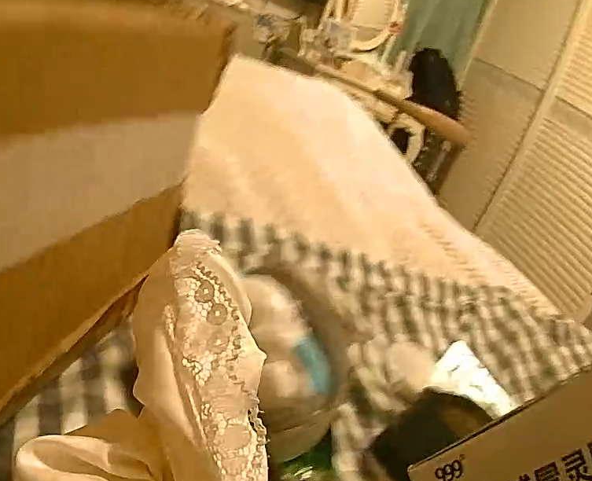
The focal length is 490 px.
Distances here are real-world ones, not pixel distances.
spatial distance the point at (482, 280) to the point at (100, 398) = 36 centimetres.
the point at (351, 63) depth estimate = 232 centimetres.
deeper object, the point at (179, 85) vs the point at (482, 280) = The point at (482, 280).
